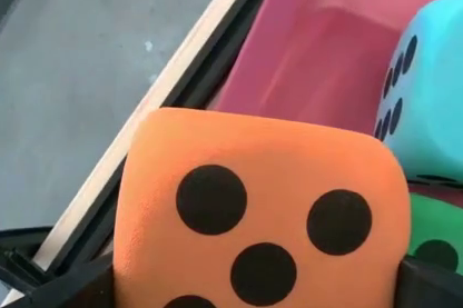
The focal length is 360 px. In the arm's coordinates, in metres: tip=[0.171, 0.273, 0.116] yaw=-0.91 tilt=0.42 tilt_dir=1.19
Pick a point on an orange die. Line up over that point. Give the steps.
Orange die: pixel (259, 287)
Spot straight below the gripper: (256, 262)
Error right in the picture: about 0.003 m
Error up in the picture: about -0.004 m
Picture right, in the arm's axes = (cos(yaw), sin(yaw)) = (cos(-0.91), sin(-0.91)) = (0.614, -0.790)
Picture up, in the arm's axes = (-sin(yaw), cos(yaw)) = (0.790, 0.614)
Move = error right * picture right + error up * picture up = 0.003 * (0.614, -0.790) + (-0.004) * (0.790, 0.614) = (-0.001, -0.005) m
Target = tip + move = (0.171, 0.273) + (-0.001, -0.005) = (0.170, 0.268) m
Length of the move = sqrt((-0.001)^2 + (-0.005)^2) = 0.005 m
Lined up to begin with (within 0.02 m)? 0.005 < 0.02, so yes
